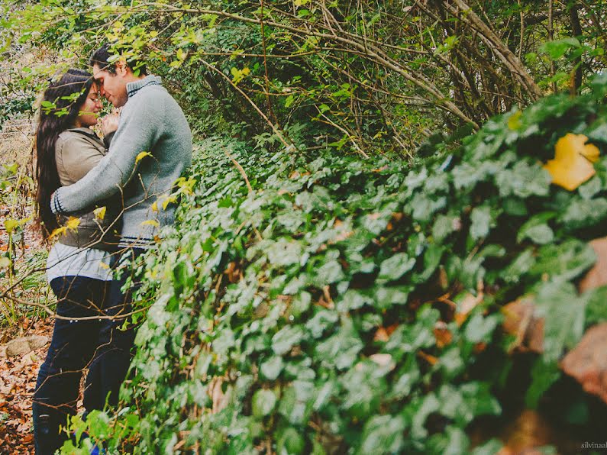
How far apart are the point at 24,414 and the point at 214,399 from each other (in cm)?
392

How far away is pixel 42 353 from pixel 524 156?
6.18 m

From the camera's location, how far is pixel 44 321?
6.02 m

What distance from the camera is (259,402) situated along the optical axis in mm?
1176

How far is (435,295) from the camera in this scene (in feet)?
3.91

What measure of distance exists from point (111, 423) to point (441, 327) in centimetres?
201

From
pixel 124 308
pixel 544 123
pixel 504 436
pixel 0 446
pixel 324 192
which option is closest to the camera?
pixel 504 436

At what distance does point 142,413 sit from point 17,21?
269 centimetres

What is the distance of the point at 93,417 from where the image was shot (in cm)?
211

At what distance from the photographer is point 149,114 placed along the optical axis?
2.45 meters

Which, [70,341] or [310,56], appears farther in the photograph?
[310,56]

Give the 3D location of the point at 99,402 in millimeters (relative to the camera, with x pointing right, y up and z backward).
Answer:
(-1338, -1150, -2678)

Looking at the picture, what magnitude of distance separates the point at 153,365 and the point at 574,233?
176 cm

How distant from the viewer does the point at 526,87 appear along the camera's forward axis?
2502mm

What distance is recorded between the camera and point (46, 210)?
8.69 ft

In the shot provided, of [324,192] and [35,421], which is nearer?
[324,192]

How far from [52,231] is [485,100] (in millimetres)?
3404

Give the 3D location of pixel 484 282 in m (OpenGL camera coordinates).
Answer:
(0.47, -0.14, -1.06)

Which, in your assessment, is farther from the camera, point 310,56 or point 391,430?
point 310,56

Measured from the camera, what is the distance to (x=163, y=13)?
3.12m

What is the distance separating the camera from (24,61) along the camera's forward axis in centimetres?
1041

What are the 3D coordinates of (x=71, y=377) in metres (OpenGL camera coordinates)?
(-1.42, -0.92, -2.50)

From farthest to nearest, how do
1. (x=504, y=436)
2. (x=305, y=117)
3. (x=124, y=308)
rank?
(x=305, y=117)
(x=124, y=308)
(x=504, y=436)
